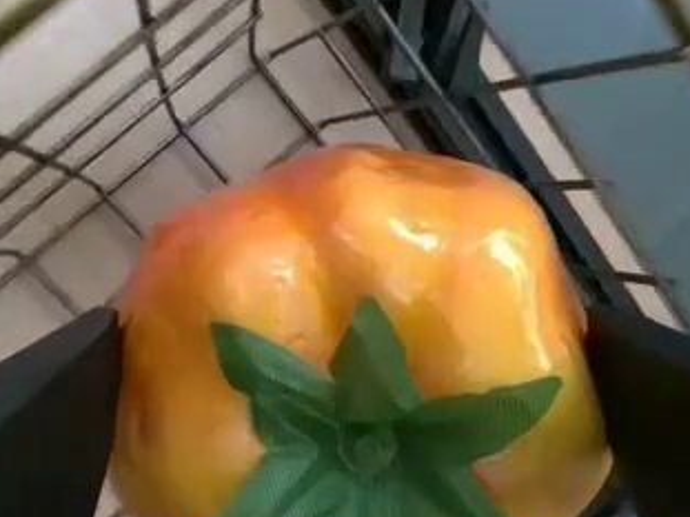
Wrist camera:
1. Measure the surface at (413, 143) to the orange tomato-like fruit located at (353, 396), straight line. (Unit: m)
0.136 metres
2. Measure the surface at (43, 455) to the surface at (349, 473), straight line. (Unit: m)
0.040 metres
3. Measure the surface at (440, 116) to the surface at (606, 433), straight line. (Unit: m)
0.126 metres
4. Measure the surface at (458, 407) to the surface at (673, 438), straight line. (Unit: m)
0.025 metres
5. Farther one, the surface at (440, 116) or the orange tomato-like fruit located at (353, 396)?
The surface at (440, 116)
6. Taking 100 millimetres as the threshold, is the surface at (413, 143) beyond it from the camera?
Yep
